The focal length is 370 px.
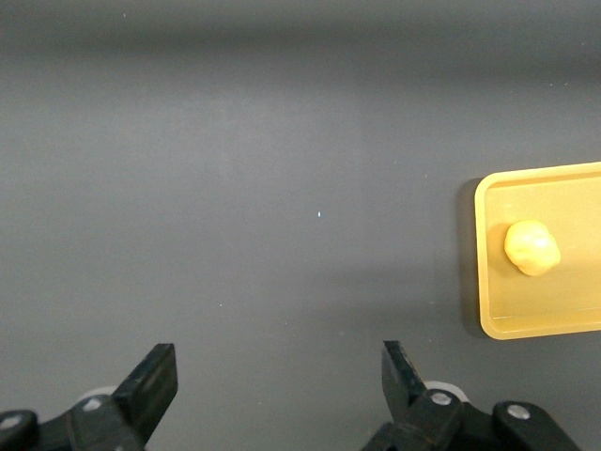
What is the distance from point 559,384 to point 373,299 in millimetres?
353

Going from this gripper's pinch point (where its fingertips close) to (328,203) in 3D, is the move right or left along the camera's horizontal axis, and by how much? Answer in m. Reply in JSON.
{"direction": "right", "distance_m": 0.050}

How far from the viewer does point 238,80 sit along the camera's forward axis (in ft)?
1.832

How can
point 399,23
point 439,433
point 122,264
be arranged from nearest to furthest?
1. point 439,433
2. point 399,23
3. point 122,264

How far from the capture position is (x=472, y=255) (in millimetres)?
587

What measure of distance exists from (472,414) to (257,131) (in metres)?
0.520

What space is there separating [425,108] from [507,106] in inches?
5.01

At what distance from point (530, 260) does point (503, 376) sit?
0.701ft

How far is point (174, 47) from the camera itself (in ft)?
1.815

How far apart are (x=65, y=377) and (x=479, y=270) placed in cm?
70.8

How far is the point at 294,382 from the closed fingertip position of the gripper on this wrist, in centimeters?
49.1

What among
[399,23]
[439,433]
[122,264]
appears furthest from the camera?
[122,264]

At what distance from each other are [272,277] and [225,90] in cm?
30.3

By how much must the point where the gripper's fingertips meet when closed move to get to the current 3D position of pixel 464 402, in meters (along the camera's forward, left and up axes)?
(-0.056, -0.058, 0.011)

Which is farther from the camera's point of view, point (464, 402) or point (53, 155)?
point (53, 155)

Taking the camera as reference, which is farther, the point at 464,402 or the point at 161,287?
the point at 161,287

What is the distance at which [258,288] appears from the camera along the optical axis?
596 millimetres

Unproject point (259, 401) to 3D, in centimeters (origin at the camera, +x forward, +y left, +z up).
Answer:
(61.8, 7.5, -29.4)

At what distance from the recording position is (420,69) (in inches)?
21.85

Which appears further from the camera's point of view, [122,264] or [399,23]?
[122,264]

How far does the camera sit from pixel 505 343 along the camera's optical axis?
0.604 metres

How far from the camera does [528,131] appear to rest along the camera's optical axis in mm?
565

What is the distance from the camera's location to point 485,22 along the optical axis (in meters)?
0.547

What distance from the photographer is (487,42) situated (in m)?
0.550

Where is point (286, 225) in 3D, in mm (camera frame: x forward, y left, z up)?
(583, 26, 7)

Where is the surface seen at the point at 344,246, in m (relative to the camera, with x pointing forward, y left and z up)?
(0.587, -0.065, -0.027)

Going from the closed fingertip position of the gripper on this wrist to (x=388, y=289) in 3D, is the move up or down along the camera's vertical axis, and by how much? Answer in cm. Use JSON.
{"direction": "down", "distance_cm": 3.6}
